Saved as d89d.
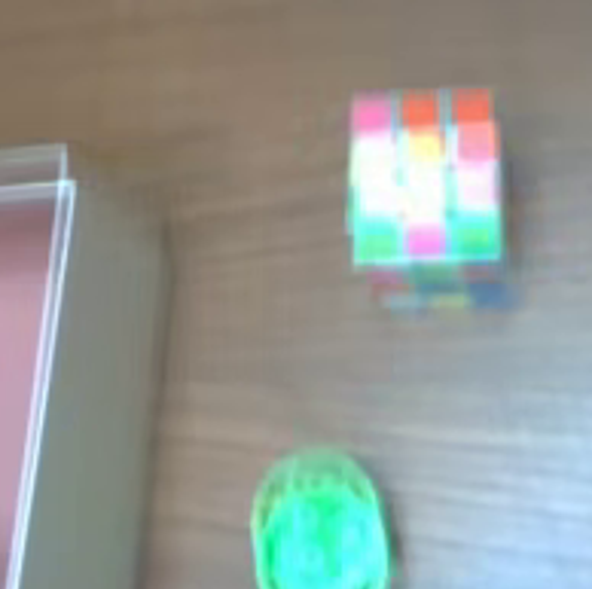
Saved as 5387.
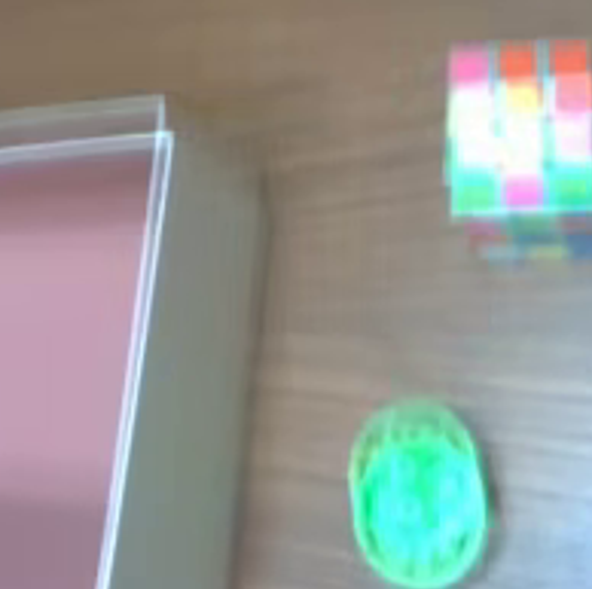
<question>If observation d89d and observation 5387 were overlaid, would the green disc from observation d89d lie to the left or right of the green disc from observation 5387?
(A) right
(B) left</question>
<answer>(B) left</answer>
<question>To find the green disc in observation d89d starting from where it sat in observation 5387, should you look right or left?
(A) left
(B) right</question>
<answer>(A) left</answer>
